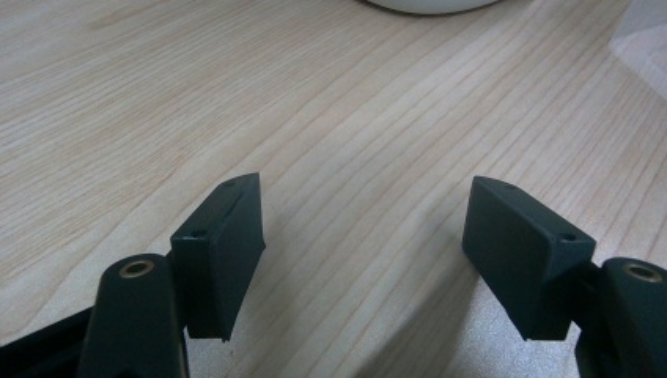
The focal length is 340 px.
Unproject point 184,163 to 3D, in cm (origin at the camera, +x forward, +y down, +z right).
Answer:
(12.6, -1.0, -5.5)

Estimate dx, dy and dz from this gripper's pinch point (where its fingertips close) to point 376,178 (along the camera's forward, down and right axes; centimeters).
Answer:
(0.9, -1.1, 0.6)

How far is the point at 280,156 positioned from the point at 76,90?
0.096 m

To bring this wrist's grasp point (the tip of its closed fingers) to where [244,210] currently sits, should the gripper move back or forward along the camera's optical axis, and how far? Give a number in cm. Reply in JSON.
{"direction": "back", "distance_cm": 3.0}

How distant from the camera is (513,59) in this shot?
0.152m

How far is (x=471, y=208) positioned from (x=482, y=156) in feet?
0.149

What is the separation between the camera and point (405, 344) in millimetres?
97

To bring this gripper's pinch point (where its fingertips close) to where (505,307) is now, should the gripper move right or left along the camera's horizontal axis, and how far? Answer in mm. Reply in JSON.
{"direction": "right", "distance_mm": 28}

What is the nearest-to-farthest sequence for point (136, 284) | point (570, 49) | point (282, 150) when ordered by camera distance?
point (136, 284) → point (282, 150) → point (570, 49)

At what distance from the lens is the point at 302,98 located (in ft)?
0.463

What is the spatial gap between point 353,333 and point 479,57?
12.9cm

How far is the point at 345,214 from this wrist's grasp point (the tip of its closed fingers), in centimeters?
0.6

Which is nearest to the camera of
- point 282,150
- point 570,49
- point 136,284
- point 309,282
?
point 136,284

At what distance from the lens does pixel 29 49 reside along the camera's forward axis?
6.16 inches

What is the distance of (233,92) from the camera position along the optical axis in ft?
0.470

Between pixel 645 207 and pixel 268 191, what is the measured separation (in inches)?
5.16

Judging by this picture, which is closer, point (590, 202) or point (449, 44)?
point (590, 202)

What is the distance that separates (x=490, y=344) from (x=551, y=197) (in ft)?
0.186

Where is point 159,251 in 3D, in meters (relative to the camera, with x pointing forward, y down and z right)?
(0.110, 0.020, -0.056)

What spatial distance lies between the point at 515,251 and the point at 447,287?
1.53 inches

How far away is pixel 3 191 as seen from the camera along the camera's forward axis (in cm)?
12.1

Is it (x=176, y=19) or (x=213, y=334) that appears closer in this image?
(x=213, y=334)

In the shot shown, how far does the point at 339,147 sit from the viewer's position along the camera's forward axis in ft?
0.424

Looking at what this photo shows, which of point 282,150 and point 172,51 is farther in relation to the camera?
point 172,51

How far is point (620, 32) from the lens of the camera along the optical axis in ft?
0.528

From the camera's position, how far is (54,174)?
124 millimetres

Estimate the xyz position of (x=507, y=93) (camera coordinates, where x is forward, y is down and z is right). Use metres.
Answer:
(0.142, -0.040, 0.073)
